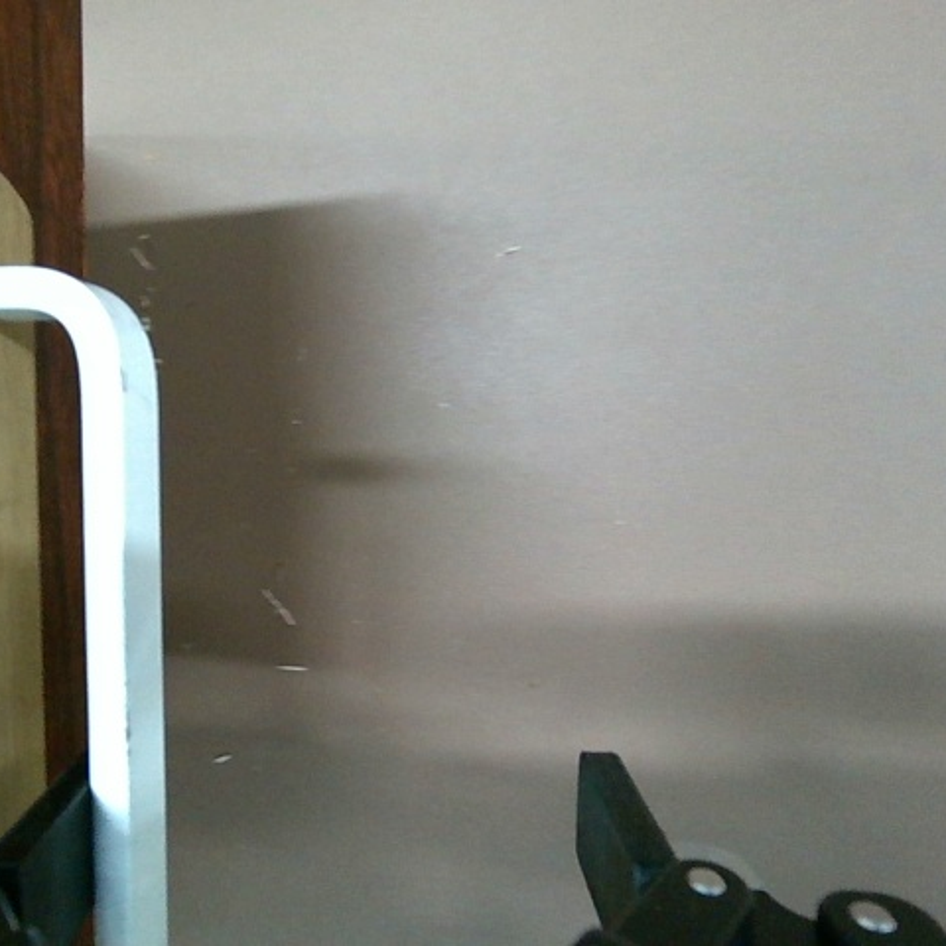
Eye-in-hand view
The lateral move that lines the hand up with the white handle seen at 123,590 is 1.4 in to the left.
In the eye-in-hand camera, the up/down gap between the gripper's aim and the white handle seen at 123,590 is 1.9 in up.
